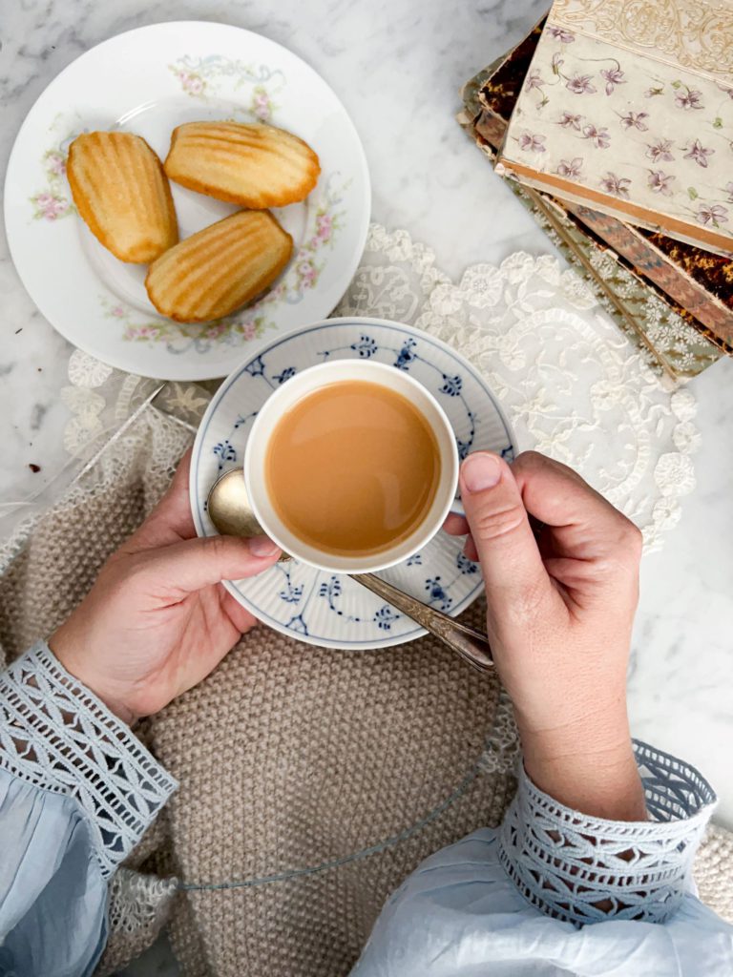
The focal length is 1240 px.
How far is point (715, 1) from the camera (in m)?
0.507
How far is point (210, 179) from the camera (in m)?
0.554
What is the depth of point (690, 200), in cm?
51.0
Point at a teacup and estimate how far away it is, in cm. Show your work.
Pixel: (319, 384)
Endpoints: (250, 432), (459, 504)
Size in the image = √((459 - 250)² + (504 - 432)²) = 221 px
Real size ≈ 8.9 cm
Distance from the camera = focal length × real size / size in the image = 1240 × 8.9 / 221 = 49.9 cm
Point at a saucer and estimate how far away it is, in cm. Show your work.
Pixel: (323, 591)
Endpoints: (343, 646), (355, 318)
Size in the image = √((355 - 343)² + (646 - 318)²) = 328 px
Real size ≈ 14.0 cm
Distance from the camera = focal length × real size / size in the image = 1240 × 14.0 / 328 = 52.9 cm
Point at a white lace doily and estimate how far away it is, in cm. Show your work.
Pixel: (512, 352)
Endpoints: (76, 352), (692, 396)
Size in the image = √((692 - 76)² + (396 - 352)²) = 618 px
Real size ≈ 28.8 cm
Distance from the camera = focal length × real size / size in the image = 1240 × 28.8 / 618 = 57.8 cm
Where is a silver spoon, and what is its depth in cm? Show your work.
Pixel: (428, 616)
Endpoints: (210, 491), (492, 657)
Size in the image = √((492 - 210)² + (657 - 491)²) = 327 px
Real size ≈ 13.7 cm
Distance from the camera = focal length × real size / size in the image = 1240 × 13.7 / 327 = 52.0 cm
